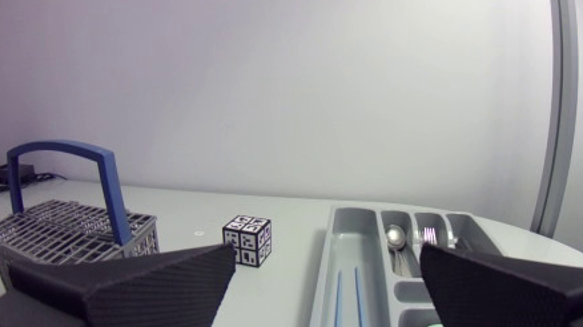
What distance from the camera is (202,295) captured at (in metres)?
0.076

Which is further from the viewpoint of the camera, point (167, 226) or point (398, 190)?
point (398, 190)

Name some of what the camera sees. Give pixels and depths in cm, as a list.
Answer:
- tray (357, 212): 56.2 cm
- cube (248, 241): 44.8 cm

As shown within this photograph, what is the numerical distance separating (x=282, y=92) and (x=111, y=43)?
596 mm

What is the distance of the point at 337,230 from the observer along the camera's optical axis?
1.823 feet

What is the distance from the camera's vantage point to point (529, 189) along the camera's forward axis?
74.6 centimetres

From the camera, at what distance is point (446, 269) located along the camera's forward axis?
0.078 m

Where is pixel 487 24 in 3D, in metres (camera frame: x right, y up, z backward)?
(0.546, 0.411, -0.667)

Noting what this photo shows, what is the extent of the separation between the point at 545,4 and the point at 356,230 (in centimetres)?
94.3

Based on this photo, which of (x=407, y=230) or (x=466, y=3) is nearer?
(x=407, y=230)

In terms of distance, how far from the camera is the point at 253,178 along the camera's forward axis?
83.1cm

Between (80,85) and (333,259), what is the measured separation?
0.973 m

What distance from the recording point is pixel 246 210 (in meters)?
0.705

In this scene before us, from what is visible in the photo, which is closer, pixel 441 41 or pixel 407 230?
pixel 407 230

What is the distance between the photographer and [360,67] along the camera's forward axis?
2.427 feet

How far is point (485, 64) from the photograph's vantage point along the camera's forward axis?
69.4cm

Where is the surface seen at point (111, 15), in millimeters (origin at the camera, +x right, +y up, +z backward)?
(-600, 476, -768)

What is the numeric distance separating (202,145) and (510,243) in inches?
31.69
